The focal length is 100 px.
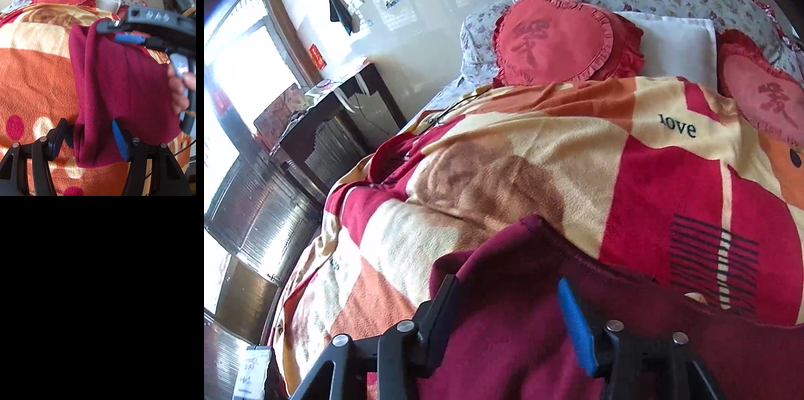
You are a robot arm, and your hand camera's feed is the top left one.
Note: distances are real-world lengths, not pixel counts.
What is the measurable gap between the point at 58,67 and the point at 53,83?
0.94 inches

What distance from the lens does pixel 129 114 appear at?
13.3 centimetres

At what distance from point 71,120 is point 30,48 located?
0.419 ft

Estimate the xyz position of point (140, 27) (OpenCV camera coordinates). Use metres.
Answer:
(0.059, -0.091, 0.095)

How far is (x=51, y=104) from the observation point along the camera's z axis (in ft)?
0.395

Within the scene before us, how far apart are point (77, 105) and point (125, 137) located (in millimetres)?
82

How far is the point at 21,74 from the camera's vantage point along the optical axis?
0.342ft

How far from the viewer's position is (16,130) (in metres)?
0.086

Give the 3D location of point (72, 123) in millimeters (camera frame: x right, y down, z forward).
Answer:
(-34, 35, 126)

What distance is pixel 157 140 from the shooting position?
0.475ft

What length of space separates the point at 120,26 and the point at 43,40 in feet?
0.386

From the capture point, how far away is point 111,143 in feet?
0.376

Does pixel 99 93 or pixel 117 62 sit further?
pixel 117 62

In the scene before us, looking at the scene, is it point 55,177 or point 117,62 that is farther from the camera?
point 117,62

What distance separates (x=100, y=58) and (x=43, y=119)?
4.54 inches

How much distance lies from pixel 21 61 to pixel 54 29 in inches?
3.26

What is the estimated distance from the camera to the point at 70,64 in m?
0.140

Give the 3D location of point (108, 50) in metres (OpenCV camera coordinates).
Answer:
(0.017, -0.076, 0.144)

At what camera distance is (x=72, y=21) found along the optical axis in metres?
0.200

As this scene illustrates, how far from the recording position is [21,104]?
10.0 centimetres
